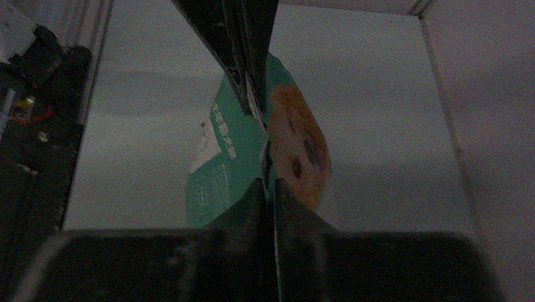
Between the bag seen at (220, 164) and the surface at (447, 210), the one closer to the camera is the bag seen at (220, 164).
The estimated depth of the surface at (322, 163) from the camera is 25 centimetres.
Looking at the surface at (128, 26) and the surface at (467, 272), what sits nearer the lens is the surface at (467, 272).
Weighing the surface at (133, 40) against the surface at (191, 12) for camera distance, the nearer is the surface at (191, 12).
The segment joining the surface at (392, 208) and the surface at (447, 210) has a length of 11 centimetres.
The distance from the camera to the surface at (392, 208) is 49 centimetres.
